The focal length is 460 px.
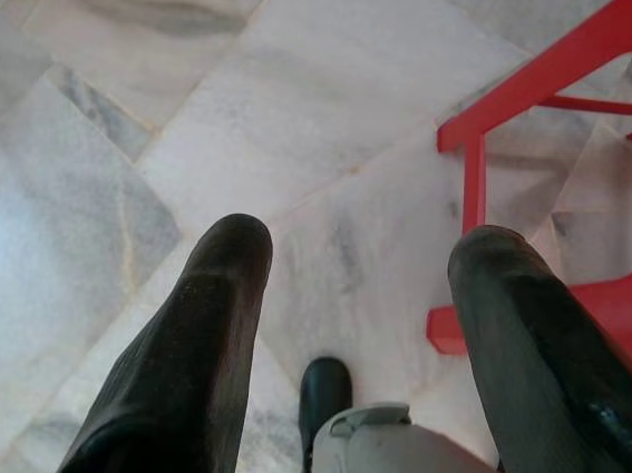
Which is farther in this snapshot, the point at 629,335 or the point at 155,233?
the point at 155,233

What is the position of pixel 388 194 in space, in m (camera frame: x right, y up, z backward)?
(0.108, 0.064, -0.671)

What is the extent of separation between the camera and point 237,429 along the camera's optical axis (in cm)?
8.0

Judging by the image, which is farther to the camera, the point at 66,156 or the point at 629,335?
the point at 66,156

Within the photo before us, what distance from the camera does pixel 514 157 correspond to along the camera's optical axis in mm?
685

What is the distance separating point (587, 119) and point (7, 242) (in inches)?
35.34

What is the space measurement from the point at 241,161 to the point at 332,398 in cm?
35.9

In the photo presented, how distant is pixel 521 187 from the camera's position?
2.226 ft

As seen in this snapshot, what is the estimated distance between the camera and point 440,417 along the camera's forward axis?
24.79 inches

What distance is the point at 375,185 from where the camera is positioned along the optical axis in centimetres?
67.3

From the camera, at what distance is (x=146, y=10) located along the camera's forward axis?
0.70 metres

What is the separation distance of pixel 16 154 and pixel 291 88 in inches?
16.54

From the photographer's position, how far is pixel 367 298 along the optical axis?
65.0 cm

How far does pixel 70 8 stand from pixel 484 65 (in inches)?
25.69

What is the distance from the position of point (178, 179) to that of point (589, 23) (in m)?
0.53

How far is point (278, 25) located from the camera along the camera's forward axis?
70.3 centimetres

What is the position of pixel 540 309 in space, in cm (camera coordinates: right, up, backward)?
(3.4, -1.1, -6.9)

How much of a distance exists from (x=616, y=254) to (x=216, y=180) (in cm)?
61.3

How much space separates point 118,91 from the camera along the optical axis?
68.5 centimetres

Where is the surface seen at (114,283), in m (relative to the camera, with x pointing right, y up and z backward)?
(-0.288, -0.066, -0.652)
